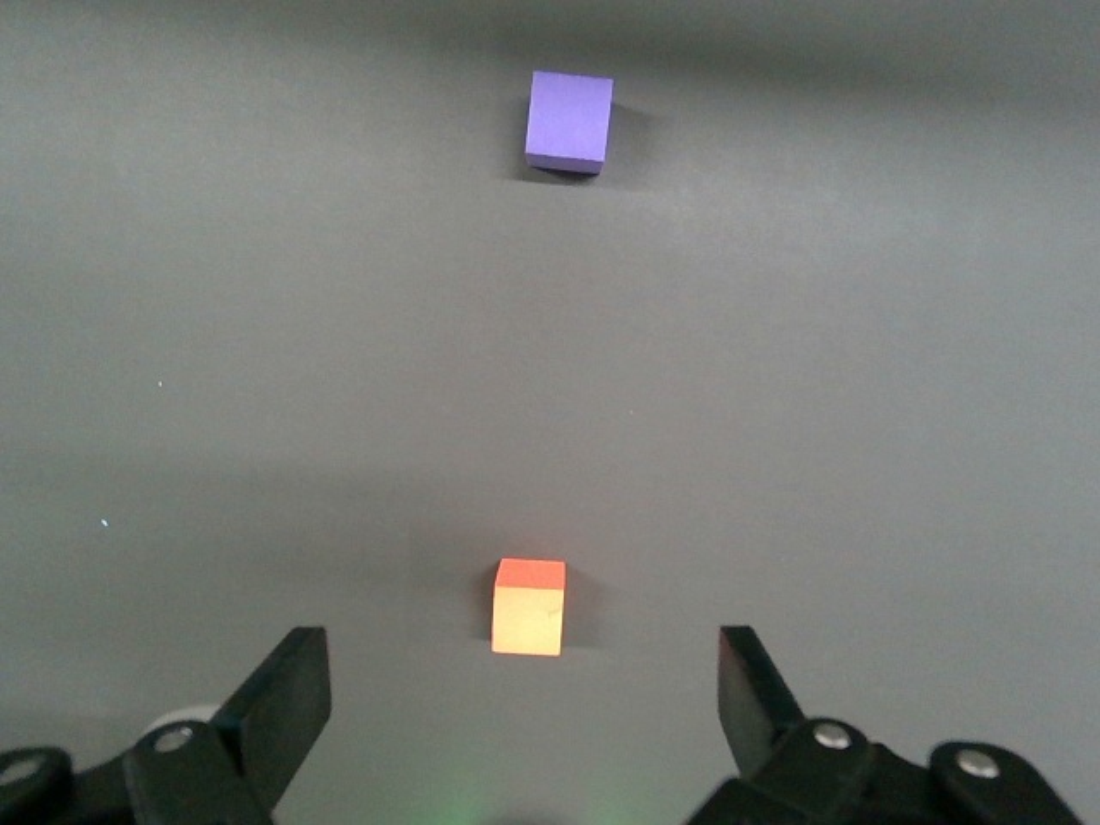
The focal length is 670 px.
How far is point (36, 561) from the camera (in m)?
0.64
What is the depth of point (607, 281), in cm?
58.1
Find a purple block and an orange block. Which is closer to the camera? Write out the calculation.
Purple block: pixel (571, 103), depth ≈ 50.5 cm
Orange block: pixel (528, 593), depth ≈ 57.4 cm
Depths: 50.5 < 57.4
Answer: purple block
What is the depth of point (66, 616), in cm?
65.2
